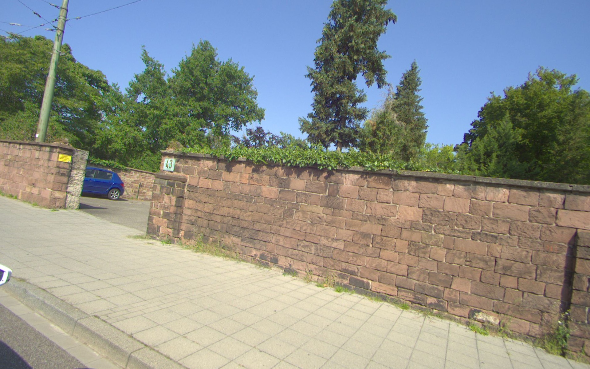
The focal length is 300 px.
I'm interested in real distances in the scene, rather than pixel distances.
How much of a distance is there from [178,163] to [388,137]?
16.5m

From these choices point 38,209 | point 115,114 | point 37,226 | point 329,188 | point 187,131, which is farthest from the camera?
point 115,114

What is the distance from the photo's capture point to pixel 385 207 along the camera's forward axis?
4805 millimetres

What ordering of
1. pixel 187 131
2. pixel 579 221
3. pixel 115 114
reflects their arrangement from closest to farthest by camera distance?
1. pixel 579 221
2. pixel 187 131
3. pixel 115 114

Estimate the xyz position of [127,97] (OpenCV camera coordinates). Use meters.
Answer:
(-18.26, -9.91, 32.85)

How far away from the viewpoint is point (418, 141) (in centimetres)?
2580

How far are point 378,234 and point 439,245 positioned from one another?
896mm

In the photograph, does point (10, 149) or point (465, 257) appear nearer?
point (465, 257)

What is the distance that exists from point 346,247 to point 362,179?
1.11 m

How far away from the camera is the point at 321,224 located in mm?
5301

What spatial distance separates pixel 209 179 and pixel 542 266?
19.2ft

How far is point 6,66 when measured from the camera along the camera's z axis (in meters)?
22.9

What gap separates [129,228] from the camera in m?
8.47

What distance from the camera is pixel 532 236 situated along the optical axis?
388cm

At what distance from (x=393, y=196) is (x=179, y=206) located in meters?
4.67

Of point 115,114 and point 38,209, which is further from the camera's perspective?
point 115,114

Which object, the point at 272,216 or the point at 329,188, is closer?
the point at 329,188

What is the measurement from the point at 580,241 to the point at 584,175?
2552cm

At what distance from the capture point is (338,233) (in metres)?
5.12

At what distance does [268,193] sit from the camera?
19.4 feet

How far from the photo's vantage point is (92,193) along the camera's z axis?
15.4m

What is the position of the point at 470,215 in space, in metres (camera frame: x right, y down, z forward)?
(2.45, 0.30, 4.25)

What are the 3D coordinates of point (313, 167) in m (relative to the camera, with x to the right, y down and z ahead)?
(0.31, -0.44, 5.44)
